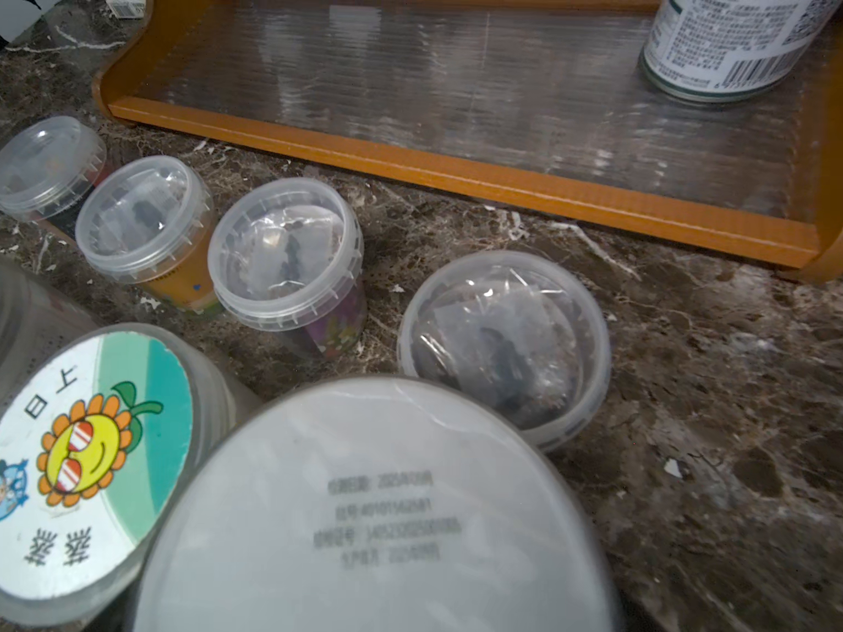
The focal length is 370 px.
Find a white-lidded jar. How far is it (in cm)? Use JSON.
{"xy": [374, 528], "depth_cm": 7.1}
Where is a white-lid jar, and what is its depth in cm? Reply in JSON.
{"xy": [121, 416], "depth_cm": 11.6}
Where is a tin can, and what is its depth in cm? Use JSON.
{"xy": [722, 49], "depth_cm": 18.4}
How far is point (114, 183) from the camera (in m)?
0.203
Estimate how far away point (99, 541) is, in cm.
10.1
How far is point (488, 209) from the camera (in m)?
0.226
